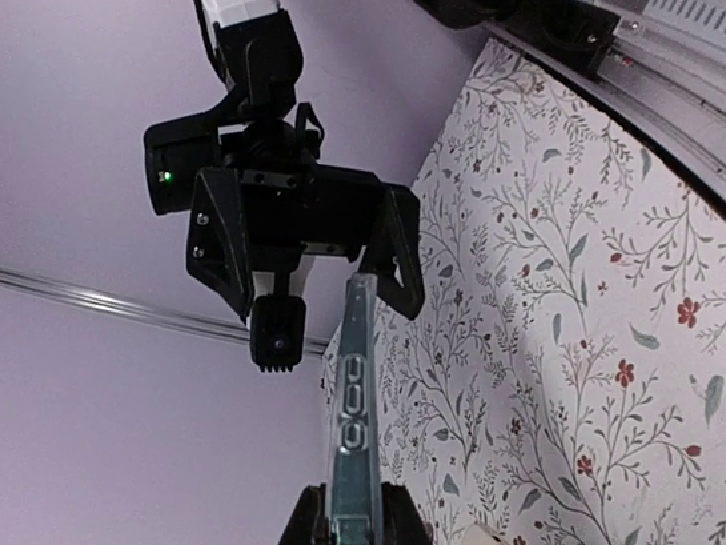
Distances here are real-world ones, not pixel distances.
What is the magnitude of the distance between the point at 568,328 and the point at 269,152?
0.863ft

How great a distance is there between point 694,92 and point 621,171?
8.8 cm

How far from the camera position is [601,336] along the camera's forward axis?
30.4 cm

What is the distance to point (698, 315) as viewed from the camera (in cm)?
22.8

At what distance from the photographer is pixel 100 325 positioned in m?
0.832

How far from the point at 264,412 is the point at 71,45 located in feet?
2.418

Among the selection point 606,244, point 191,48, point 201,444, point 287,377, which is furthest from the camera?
point 287,377

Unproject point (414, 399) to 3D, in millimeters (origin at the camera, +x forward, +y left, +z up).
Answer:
(546, -65, -156)

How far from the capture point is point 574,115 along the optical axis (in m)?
0.376

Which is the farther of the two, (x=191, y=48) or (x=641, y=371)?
(x=191, y=48)

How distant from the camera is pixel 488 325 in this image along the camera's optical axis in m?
0.443

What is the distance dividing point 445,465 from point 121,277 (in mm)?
725

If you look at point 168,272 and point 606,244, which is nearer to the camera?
point 606,244

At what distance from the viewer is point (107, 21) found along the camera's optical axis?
52.2 centimetres

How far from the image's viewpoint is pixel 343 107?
0.660 m

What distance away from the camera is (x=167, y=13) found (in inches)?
20.97

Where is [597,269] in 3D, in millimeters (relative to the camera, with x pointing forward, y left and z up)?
(321, -182, 2)

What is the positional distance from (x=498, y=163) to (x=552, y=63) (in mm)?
129

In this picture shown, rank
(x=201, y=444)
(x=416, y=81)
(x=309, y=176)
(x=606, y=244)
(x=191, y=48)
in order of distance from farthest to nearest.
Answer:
(x=201, y=444), (x=416, y=81), (x=191, y=48), (x=606, y=244), (x=309, y=176)

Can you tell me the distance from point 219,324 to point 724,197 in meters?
0.908

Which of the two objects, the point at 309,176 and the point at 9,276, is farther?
the point at 9,276

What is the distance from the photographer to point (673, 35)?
26.6 centimetres

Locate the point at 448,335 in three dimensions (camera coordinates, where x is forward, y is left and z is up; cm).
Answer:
(51.2, -9.8, -7.2)
